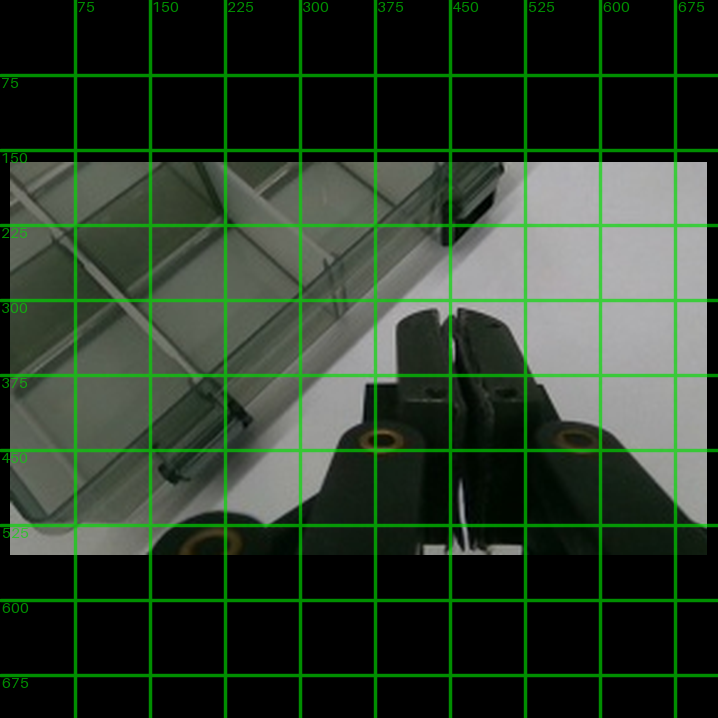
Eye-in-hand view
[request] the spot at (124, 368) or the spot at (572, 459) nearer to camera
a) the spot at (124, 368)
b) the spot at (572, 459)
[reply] b) the spot at (572, 459)
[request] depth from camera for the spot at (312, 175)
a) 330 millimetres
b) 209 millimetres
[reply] b) 209 millimetres
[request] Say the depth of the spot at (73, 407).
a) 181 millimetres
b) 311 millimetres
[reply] a) 181 millimetres
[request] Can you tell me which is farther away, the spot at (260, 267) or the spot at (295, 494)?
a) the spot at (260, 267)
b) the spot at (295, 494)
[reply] a) the spot at (260, 267)
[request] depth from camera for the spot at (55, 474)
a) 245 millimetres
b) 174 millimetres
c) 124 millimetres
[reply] b) 174 millimetres
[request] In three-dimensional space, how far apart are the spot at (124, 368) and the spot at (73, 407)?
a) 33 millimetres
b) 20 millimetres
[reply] b) 20 millimetres
